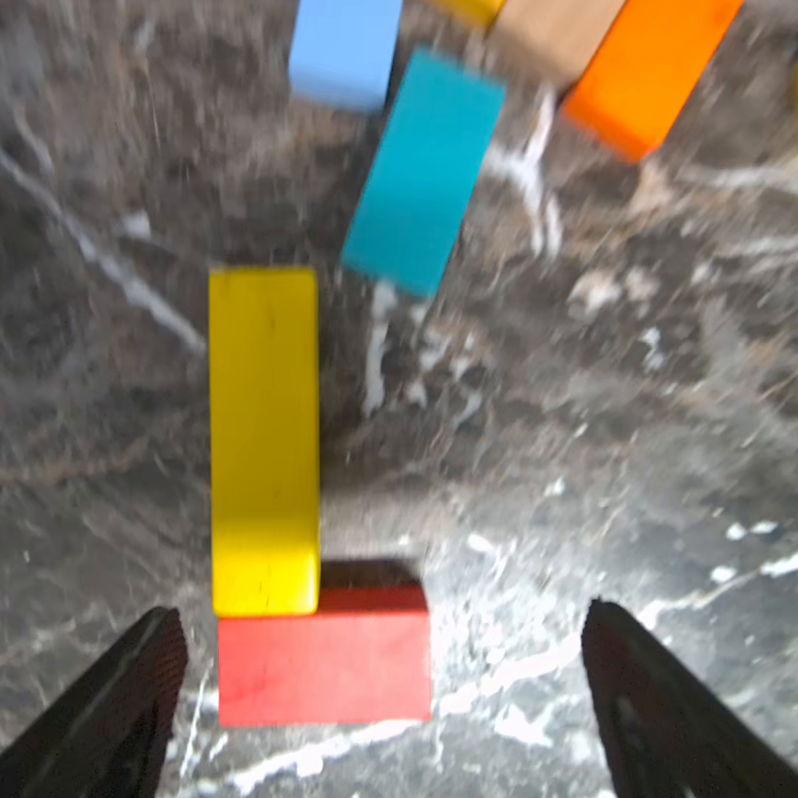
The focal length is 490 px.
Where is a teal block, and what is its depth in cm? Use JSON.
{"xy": [422, 173], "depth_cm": 14.0}
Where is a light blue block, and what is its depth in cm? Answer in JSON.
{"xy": [351, 6], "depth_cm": 13.9}
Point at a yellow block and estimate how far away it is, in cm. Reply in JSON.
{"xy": [264, 438], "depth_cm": 13.7}
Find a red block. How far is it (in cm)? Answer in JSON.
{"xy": [324, 668], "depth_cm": 13.7}
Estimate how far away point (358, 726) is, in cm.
15.2
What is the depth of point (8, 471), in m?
0.150
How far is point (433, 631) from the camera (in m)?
0.153
